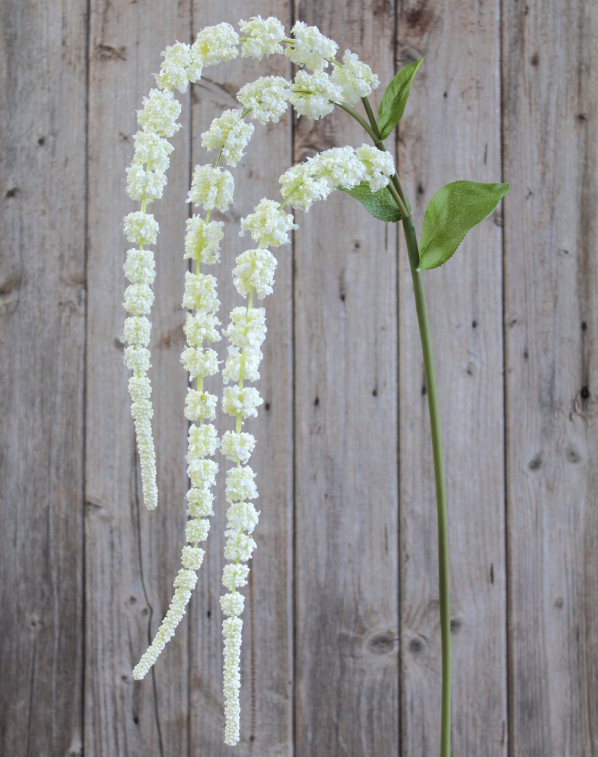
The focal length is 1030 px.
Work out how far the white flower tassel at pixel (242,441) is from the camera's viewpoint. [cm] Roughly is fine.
82 centimetres
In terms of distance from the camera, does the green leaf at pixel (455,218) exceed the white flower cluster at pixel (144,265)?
Yes
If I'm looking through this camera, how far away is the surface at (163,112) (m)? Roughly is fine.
0.84 metres
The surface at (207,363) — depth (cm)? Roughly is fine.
83 centimetres
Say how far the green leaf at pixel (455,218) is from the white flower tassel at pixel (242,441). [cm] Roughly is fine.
31 centimetres
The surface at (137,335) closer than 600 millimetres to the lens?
No
